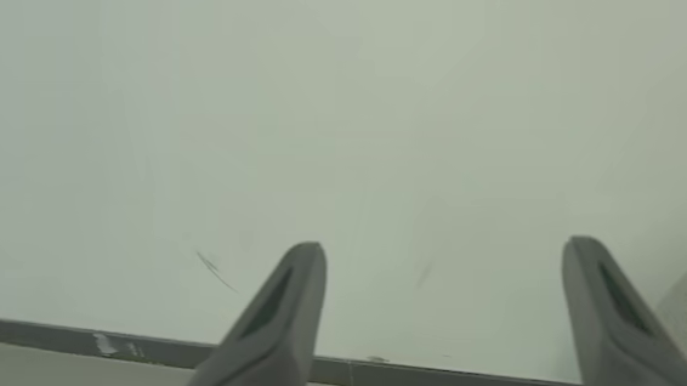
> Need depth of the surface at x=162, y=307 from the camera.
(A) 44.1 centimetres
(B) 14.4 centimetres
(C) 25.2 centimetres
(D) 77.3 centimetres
(D)
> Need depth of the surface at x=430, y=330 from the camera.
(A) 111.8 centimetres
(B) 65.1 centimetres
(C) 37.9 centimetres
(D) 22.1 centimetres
(B)
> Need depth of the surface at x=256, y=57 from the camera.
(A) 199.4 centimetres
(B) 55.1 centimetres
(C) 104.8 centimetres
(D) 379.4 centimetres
(B)
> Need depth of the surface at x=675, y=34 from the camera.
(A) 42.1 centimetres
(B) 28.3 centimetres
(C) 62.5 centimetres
(A)
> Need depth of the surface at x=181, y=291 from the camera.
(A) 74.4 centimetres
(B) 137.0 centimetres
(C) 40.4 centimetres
(A)
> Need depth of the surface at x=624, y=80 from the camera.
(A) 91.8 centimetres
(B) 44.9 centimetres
(B)
